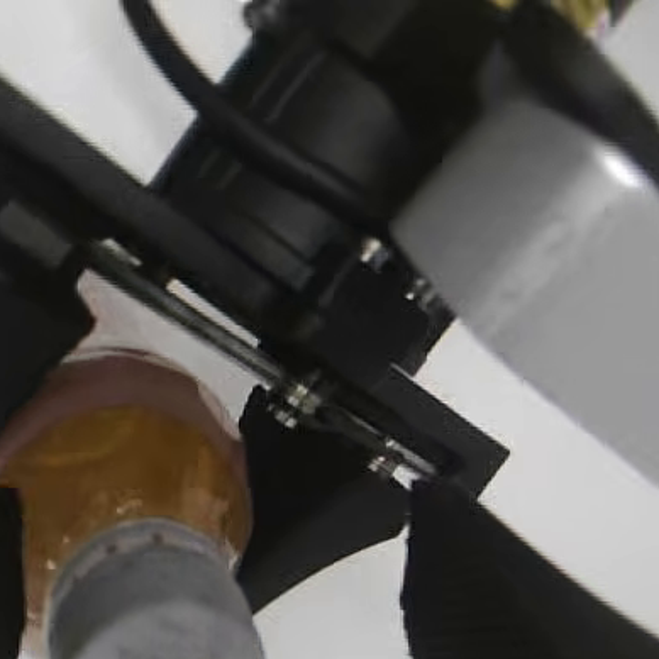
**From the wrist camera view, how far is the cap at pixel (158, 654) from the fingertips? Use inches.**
It measures 0.9 in.

